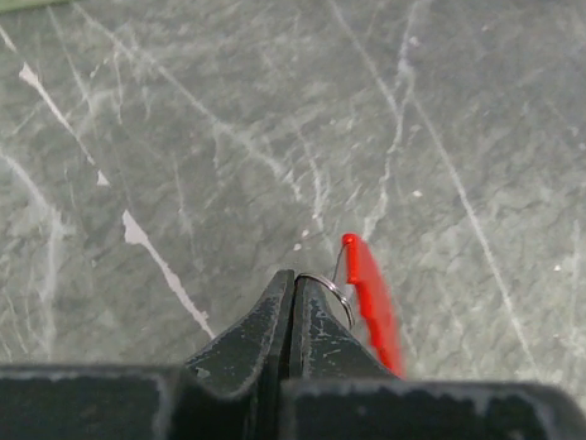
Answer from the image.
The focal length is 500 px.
Given the point at column 491, row 226 and the point at column 65, row 317, the farther one from the lens is the point at column 491, row 226.
When the point at column 399, row 80 and the point at column 230, row 156 are compared by camera distance, the farther is the point at column 399, row 80.
The point at column 230, row 156 lies at a distance from the point at column 491, row 226 of about 179 millimetres.
